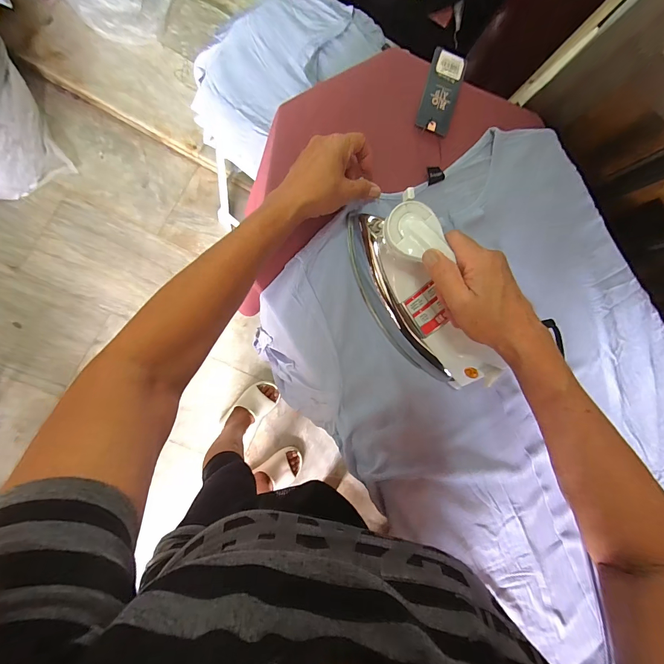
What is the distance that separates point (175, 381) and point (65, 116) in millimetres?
1331

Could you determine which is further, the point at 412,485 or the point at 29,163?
the point at 29,163

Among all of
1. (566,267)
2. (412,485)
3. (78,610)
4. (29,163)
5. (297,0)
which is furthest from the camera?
(29,163)

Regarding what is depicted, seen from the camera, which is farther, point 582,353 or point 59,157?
point 59,157

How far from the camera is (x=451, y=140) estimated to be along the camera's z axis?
0.444 metres

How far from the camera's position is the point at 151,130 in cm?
114.2

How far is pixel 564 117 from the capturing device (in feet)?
1.513

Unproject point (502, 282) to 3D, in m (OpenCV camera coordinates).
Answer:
(0.144, -0.041, 0.283)

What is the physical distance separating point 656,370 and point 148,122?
57.59 inches

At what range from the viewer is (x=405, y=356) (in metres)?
0.416

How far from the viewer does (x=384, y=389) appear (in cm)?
41.0

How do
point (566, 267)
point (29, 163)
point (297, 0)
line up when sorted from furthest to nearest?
point (29, 163), point (297, 0), point (566, 267)

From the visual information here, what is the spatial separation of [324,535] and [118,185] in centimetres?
130.6

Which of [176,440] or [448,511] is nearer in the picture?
[448,511]

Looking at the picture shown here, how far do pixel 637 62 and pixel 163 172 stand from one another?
4.200 feet

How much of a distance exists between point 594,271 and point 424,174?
279 millimetres

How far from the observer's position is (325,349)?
0.407 meters

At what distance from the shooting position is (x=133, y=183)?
3.737ft

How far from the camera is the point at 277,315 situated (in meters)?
0.408

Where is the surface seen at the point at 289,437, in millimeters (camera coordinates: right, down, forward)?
(-152, 377, 1206)

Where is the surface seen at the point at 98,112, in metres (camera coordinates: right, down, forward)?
(-0.775, -0.727, 1.115)

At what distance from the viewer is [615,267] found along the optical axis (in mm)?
477

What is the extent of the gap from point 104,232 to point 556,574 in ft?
4.465
